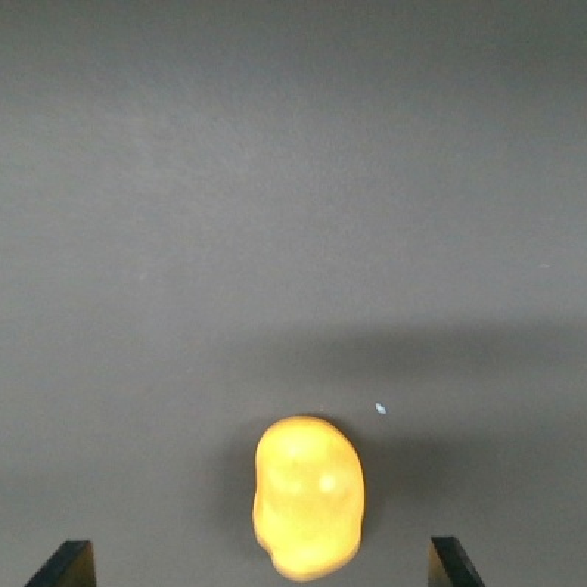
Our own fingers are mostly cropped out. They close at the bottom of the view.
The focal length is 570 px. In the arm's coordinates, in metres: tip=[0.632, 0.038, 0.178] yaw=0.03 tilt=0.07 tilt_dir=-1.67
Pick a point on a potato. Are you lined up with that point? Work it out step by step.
Potato: at (308, 497)
Spot straight below the gripper: (283, 428)
Error right in the picture ≈ 0.013 m
Error up in the picture ≈ -0.032 m
Picture right, in the arm's axes = (cos(yaw), sin(yaw)) = (cos(0.03), sin(0.03)) = (1.000, 0.030)
Picture up, in the arm's axes = (-sin(yaw), cos(yaw)) = (-0.030, 1.000)
Move = error right × picture right + error up × picture up = 0.013 × (1.000, 0.030) + (-0.032) × (-0.030, 1.000) = (0.014, -0.032) m
Goal = tip + move = (0.632, 0.038) + (0.014, -0.032) = (0.646, 0.006) m
Distance to move = √(0.014² + (-0.032)²) = 0.035 m
Lined up (within 0.02 m)? 0.035 ≥ 0.02, so no
